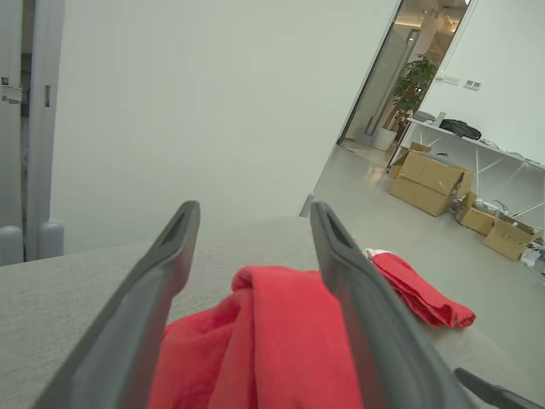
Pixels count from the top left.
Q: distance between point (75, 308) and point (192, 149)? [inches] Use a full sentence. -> Between point (75, 308) and point (192, 149), the distance is 18.8 inches.
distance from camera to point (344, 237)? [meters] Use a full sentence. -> The distance from the camera to point (344, 237) is 0.089 meters.
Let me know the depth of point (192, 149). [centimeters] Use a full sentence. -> The distance between the lens and point (192, 149) is 65.8 centimeters.
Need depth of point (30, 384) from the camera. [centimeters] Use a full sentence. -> The distance from the camera to point (30, 384) is 17.7 centimeters.
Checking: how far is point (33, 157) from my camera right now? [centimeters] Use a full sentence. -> The z-distance from the camera to point (33, 157) is 43.1 centimeters.
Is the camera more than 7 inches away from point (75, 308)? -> yep
